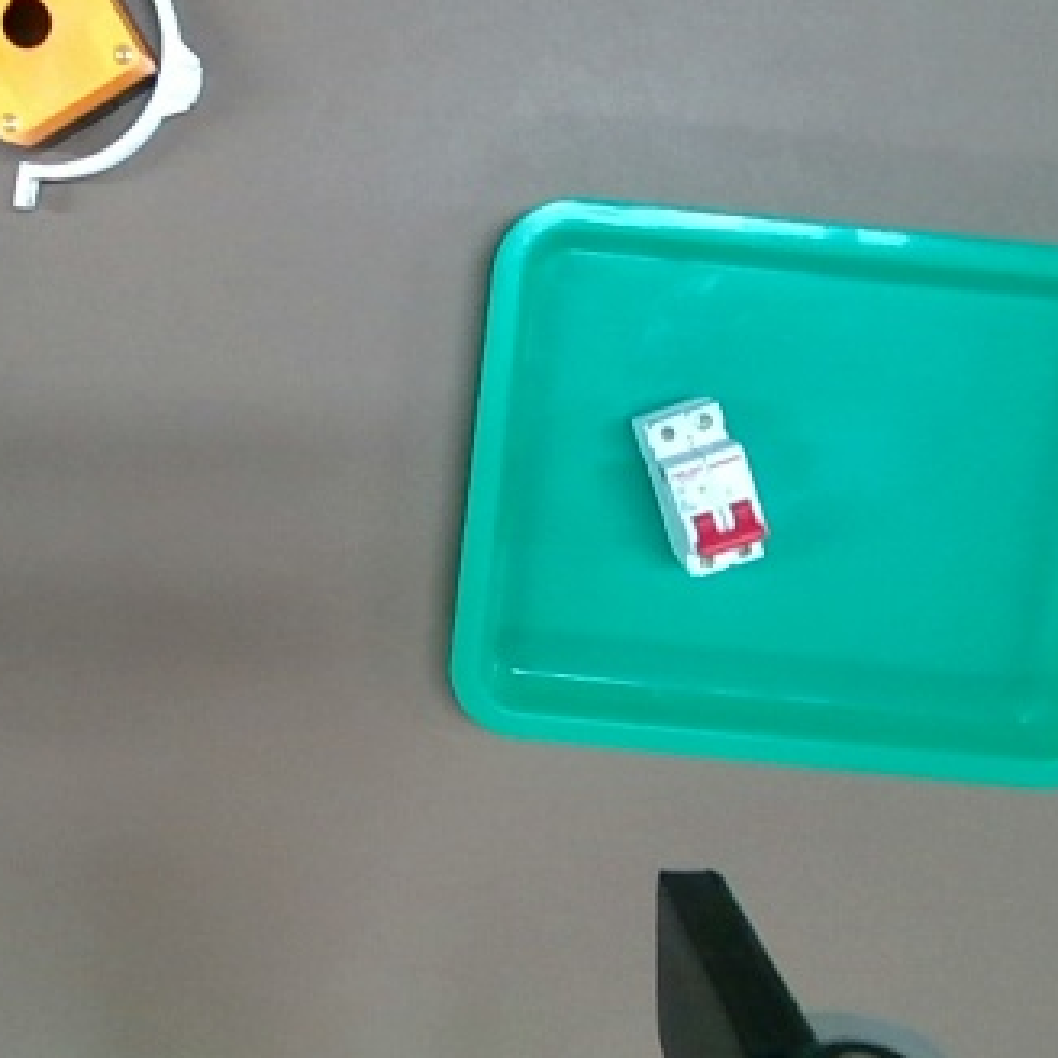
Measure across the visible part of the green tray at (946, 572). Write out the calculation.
Physical size ≈ 26.4 cm
Opposite edges: (798, 767), (851, 227)
Size in the image = √((851 - 798)² + (767 - 227)²) = 543 px
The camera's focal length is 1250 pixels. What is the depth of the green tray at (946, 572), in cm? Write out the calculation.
Depth = focal length × physical size / size in the image = 1250 × 26.4 / 543 = 60.8 cm
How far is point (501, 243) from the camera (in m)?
0.581
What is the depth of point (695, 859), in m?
0.656
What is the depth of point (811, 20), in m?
0.584
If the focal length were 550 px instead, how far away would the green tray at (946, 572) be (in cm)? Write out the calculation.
Depth = focal length × physical size / size in the image = 550 × 26.4 / 543 = 26.7 cm
